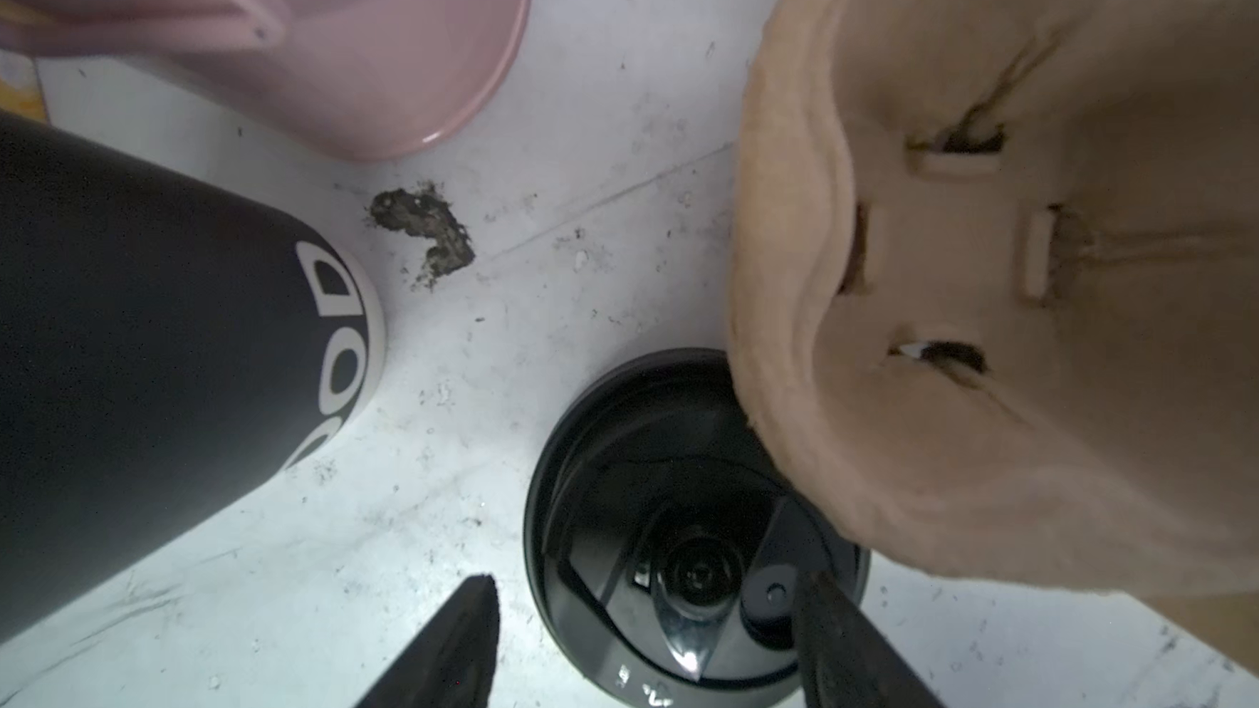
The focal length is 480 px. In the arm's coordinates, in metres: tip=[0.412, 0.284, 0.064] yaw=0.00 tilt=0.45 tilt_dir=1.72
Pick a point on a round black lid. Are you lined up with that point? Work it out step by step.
Round black lid: pixel (671, 540)
Where the gripper would land: (642, 552)
Offset right in the image ≈ 0.006 m
Offset up in the image ≈ 0.003 m
Image right, in the arm's axes = (cos(yaw), sin(yaw)) = (cos(0.00), sin(0.00)) = (1.000, 0.000)
Image up, in the arm's axes = (-sin(yaw), cos(yaw)) = (0.000, 1.000)
Move = offset right × image right + offset up × image up = 0.006 × (1.000, 0.000) + 0.003 × (0.000, 1.000) = (0.006, 0.003) m
Target = tip + move = (0.412, 0.284) + (0.006, 0.003) = (0.418, 0.287) m
Length of the move = √(0.006² + 0.003²) = 0.007 m
Lined up (within 0.02 m)? 0.007 < 0.02, so yes
